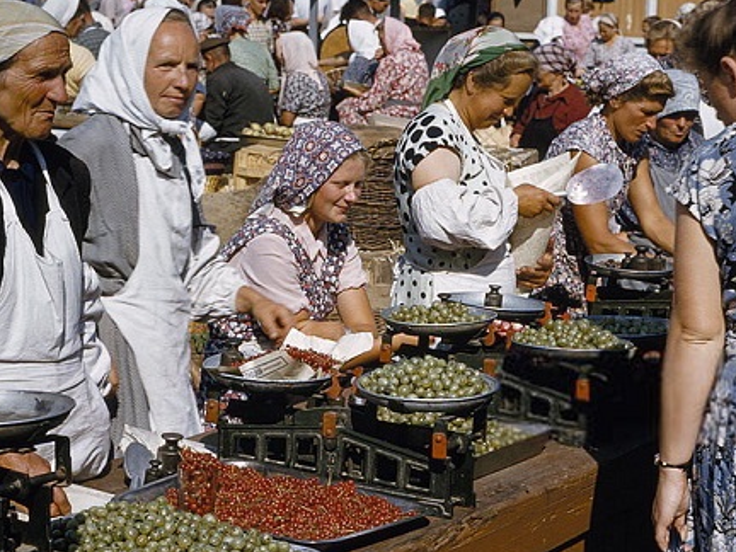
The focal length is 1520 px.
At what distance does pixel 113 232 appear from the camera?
3.55 metres

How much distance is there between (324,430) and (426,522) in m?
0.29

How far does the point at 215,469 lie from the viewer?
9.10 ft

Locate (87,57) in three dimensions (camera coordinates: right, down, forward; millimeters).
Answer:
(-1578, -1233, 8558)

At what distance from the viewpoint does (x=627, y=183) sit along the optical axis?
5.05m

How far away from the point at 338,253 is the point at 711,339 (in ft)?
5.43

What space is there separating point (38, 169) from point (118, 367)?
765 millimetres

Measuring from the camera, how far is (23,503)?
224cm

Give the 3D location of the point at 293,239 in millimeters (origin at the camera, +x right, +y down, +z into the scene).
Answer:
(-199, -98, 4069)

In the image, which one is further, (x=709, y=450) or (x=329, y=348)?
(x=329, y=348)

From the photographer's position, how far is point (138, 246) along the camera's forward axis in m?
3.60

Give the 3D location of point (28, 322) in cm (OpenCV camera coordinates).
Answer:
(-65, 9, 292)

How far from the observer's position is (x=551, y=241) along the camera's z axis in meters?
4.94

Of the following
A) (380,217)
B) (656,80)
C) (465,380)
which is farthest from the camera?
(380,217)

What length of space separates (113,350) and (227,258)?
564 millimetres

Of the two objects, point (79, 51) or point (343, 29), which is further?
point (343, 29)

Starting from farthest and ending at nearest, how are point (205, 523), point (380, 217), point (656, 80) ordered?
point (380, 217) > point (656, 80) > point (205, 523)

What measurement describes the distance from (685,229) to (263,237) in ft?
5.05

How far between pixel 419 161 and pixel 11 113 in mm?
1492

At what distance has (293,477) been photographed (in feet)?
9.71

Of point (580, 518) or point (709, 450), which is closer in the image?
point (709, 450)

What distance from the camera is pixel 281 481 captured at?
9.53ft

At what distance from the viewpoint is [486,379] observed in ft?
10.8
